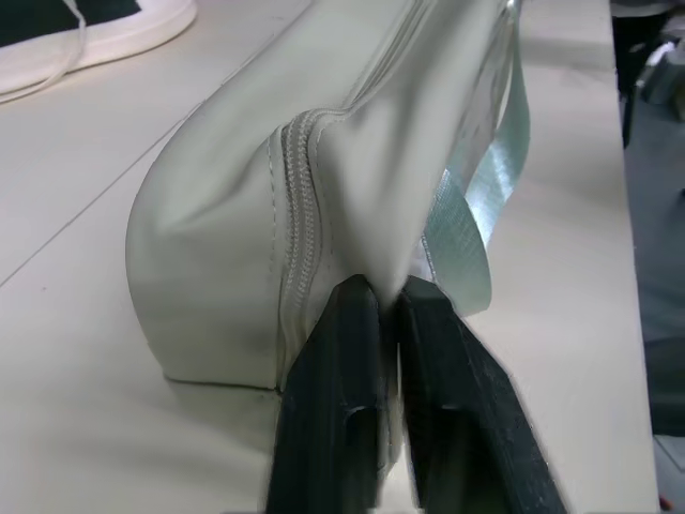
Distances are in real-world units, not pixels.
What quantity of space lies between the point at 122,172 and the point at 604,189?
0.38 metres

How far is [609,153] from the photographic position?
350 millimetres

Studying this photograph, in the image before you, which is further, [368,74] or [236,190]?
[368,74]

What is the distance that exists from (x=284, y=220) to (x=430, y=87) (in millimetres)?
51

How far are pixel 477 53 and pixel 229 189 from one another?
0.08 m

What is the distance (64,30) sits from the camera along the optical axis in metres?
0.42

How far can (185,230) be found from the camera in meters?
0.11

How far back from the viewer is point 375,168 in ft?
0.31

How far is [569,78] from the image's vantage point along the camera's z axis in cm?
43.8

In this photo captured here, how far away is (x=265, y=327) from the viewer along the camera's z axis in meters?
0.11

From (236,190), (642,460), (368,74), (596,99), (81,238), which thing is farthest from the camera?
(596,99)

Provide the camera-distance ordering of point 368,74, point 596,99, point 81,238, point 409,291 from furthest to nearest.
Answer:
point 596,99, point 81,238, point 368,74, point 409,291

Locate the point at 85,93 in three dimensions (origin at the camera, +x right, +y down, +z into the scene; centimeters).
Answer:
(-25.9, -16.8, 42.4)

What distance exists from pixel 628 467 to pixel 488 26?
0.20 metres

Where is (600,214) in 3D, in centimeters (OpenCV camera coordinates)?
(18.7, -3.2, 30.1)

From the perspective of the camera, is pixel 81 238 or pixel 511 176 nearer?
pixel 511 176

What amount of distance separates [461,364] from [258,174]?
67 mm

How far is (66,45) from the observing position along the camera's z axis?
429 mm

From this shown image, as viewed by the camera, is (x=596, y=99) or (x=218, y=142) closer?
(x=218, y=142)

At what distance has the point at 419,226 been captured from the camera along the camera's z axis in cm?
9.0

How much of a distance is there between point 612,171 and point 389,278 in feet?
1.09

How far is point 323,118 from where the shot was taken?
0.330 ft

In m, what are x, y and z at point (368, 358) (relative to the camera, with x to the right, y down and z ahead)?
(0.004, 0.015, 0.065)
